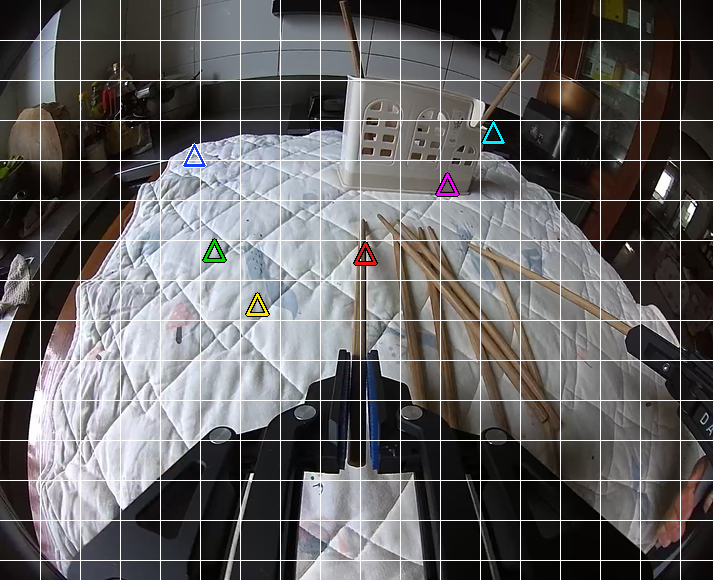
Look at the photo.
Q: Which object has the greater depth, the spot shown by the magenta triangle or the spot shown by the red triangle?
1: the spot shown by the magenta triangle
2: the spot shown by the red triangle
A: 1
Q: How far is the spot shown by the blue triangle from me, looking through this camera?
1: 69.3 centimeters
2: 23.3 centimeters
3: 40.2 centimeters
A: 3
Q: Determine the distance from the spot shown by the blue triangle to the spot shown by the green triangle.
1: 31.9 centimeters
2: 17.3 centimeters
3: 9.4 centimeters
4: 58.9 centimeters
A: 1
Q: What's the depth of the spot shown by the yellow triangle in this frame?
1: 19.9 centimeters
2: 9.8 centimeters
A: 1
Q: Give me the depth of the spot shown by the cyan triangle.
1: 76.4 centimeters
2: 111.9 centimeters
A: 1
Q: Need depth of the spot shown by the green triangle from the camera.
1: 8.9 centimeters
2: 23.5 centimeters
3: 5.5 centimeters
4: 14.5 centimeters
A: 2
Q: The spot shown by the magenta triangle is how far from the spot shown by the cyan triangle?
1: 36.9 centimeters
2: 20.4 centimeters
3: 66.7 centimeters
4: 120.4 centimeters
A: 3
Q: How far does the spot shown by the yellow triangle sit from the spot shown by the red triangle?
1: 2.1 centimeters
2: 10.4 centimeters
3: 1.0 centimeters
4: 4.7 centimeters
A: 2
